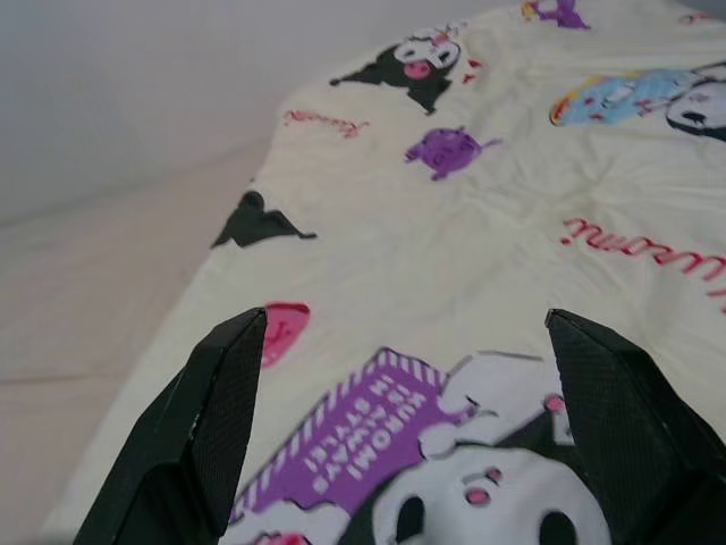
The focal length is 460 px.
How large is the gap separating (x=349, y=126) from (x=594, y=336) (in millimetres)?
627

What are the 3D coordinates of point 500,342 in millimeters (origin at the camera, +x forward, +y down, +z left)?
(276, 45, -84)

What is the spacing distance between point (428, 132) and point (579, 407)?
0.523m

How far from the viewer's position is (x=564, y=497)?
0.656 feet

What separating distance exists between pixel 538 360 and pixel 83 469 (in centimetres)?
31.5

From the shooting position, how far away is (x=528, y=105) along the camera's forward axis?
21.54 inches

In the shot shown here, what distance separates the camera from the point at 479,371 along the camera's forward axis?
0.266 metres

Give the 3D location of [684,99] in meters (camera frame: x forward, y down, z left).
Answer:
(0.434, -0.159, -0.309)

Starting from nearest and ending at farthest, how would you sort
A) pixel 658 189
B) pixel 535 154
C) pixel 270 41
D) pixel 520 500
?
pixel 520 500 < pixel 658 189 < pixel 535 154 < pixel 270 41

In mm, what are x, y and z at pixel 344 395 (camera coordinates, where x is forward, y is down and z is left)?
(287, 80, 10)

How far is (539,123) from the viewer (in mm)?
503

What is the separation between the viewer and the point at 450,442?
237 mm

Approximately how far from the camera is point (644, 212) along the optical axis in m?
0.334

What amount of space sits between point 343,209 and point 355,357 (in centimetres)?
22.1

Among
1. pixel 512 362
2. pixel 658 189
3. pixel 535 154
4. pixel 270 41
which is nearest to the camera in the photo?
pixel 512 362

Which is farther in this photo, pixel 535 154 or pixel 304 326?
pixel 535 154

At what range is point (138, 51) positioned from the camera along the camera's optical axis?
0.863 metres

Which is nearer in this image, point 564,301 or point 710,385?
point 710,385

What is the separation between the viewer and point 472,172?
47.0 centimetres

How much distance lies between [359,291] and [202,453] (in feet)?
0.985

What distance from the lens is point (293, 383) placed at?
1.025 ft

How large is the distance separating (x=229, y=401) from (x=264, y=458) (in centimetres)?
21.1
